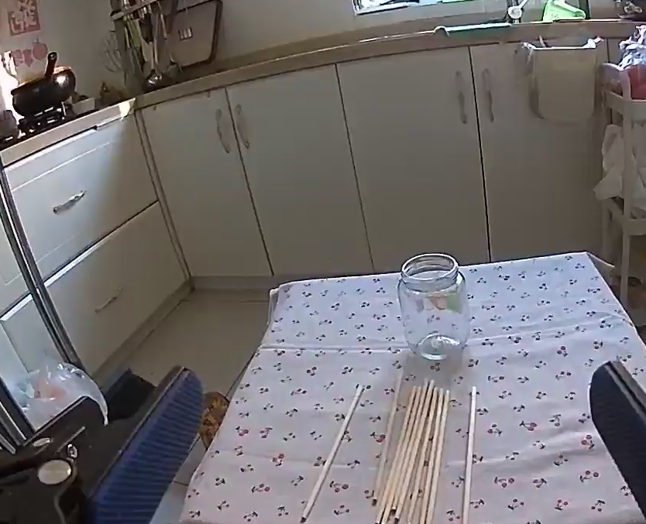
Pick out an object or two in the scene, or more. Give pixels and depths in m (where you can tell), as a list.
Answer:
- cherry-print tabletop (548, 463): 0.388 m
- glass jar (431, 306)

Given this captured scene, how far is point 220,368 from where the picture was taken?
1396 millimetres

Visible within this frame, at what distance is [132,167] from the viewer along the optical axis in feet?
5.05

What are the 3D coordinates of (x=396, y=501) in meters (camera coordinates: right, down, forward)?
(0.062, 0.225, 0.403)

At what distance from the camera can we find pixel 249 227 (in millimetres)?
1616

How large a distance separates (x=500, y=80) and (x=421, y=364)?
0.87 metres

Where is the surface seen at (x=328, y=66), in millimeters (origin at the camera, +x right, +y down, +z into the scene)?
(2, -546, 1259)

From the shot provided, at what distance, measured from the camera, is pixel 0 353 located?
1.03m

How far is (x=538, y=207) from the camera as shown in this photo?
1243 millimetres

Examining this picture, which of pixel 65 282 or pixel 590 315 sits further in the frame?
pixel 65 282

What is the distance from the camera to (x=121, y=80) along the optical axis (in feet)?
6.30

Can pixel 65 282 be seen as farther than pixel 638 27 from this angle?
Yes

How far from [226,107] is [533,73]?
913 millimetres

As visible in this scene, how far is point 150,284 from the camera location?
1.62 meters

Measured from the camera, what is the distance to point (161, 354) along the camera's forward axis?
151.8 centimetres

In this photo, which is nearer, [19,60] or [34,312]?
[34,312]

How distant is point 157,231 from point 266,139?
552mm

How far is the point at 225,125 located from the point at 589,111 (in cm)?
106.6
